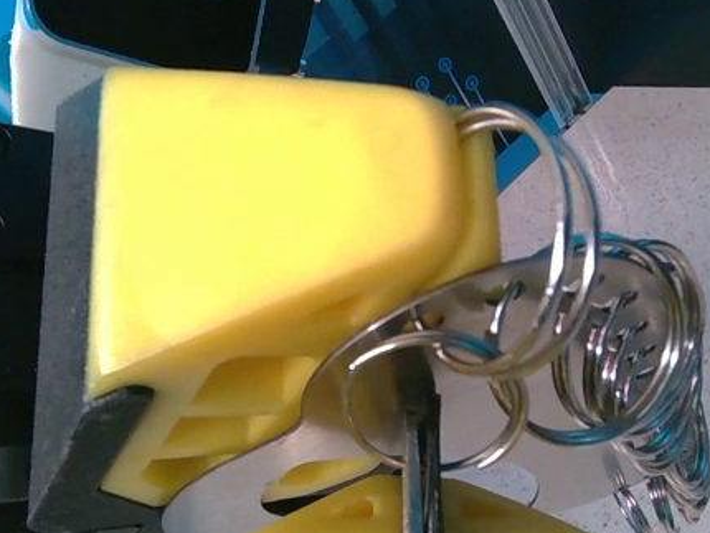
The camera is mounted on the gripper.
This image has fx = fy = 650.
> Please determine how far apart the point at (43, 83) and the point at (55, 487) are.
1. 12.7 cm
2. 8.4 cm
2.
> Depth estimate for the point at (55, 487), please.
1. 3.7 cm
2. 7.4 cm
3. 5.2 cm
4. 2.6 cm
2.
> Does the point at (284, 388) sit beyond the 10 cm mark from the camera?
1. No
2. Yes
1.
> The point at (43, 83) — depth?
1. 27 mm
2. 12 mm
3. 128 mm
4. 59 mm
3.
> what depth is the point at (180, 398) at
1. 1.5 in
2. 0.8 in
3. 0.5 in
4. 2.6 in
4.
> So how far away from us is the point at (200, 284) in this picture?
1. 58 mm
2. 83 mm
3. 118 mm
1.
